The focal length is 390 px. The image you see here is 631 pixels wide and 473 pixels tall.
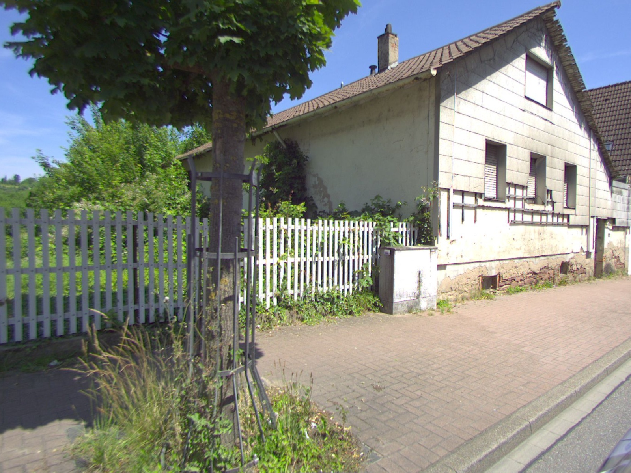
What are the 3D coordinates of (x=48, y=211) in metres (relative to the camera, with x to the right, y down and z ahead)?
(-2.46, -0.22, 3.72)

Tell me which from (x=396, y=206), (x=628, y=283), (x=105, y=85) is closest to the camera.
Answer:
(x=105, y=85)

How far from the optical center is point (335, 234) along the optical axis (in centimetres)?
605

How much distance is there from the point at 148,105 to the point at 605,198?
14628mm

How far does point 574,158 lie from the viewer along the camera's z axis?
10772mm

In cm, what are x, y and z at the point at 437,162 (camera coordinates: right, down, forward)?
(219, -127, 690)

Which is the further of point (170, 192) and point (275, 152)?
point (170, 192)

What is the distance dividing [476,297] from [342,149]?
424 centimetres

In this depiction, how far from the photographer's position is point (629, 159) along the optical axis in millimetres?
18665

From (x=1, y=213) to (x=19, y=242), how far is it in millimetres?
280

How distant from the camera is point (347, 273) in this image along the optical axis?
618 centimetres

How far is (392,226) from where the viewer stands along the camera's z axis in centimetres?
662

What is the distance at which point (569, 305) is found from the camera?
24.5ft

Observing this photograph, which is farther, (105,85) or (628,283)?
(628,283)

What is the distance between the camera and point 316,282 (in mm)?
5811

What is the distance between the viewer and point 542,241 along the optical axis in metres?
9.74

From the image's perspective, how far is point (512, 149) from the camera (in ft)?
28.1

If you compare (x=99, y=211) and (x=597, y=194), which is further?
(x=597, y=194)

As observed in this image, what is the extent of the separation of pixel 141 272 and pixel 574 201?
11.5 m

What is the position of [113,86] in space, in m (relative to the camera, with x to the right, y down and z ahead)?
(-1.16, -0.84, 2.29)

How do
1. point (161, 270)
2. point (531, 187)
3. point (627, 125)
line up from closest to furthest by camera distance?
point (161, 270)
point (531, 187)
point (627, 125)

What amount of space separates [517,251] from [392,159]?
152 inches

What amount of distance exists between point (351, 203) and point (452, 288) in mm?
2828
